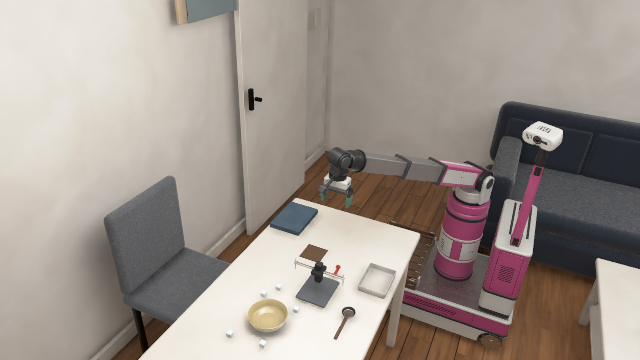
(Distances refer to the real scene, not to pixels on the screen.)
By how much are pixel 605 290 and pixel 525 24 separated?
1995 mm

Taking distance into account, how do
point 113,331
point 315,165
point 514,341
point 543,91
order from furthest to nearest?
point 315,165
point 543,91
point 514,341
point 113,331

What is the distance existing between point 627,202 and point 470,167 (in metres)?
1.61

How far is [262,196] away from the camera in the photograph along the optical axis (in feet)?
11.29

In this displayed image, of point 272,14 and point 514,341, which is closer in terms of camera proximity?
point 514,341

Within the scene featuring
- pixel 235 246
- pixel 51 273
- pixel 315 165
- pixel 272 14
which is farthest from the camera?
pixel 315 165

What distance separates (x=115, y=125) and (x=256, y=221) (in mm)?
1490

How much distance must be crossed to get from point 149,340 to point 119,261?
2.475 ft

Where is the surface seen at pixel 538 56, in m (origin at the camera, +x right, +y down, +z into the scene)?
(1.637, -0.925, 3.464)

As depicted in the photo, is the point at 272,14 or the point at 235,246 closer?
the point at 272,14

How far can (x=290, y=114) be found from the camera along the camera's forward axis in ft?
11.59

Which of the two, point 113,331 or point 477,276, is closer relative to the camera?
point 113,331

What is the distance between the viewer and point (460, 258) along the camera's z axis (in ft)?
8.51

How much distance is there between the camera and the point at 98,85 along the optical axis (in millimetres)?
2018

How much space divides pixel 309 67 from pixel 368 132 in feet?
2.86

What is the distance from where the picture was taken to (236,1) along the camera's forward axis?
8.524 ft

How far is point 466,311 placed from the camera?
2544mm

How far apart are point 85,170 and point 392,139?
2838mm

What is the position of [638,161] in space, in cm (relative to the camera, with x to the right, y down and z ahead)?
(225.5, -13.1, 327.3)

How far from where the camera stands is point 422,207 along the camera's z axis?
384.1cm

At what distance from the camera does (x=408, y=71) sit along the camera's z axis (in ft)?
12.93

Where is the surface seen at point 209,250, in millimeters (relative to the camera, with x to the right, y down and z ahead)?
(-750, 478, 3136)

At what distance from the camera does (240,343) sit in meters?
1.66
